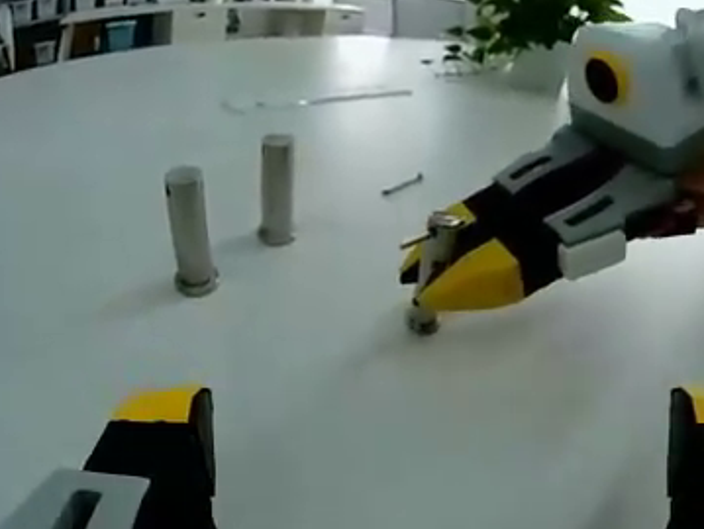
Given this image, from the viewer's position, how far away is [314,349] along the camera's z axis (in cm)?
19.4

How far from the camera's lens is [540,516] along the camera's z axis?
0.13 metres

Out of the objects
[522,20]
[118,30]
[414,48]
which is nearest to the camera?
[522,20]

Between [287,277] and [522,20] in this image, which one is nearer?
[287,277]

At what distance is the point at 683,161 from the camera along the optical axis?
0.456 ft

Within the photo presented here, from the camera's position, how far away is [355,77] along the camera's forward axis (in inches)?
26.05

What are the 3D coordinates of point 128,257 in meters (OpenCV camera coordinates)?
(-0.140, 0.000, 0.232)

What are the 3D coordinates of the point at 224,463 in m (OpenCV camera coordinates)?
(-0.052, 0.077, 0.143)

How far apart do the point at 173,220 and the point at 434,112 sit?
0.44m

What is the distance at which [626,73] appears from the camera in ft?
0.44

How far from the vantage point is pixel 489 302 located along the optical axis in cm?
17.1

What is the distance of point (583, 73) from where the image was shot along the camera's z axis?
0.526ft

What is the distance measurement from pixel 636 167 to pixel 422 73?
690 mm

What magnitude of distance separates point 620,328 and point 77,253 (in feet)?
1.12

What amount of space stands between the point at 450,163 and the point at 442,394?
270mm

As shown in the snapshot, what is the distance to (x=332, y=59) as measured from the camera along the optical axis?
779 mm

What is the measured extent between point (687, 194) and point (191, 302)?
0.27 m

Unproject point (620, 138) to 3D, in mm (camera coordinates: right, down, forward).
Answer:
(126, -58, 160)

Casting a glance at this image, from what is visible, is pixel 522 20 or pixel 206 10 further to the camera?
pixel 206 10

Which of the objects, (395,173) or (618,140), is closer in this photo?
(618,140)

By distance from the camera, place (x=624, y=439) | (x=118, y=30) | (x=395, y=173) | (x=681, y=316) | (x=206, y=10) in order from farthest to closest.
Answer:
(x=118, y=30) → (x=206, y=10) → (x=395, y=173) → (x=681, y=316) → (x=624, y=439)

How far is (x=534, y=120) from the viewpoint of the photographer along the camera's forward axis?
574mm

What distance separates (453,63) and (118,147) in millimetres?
830
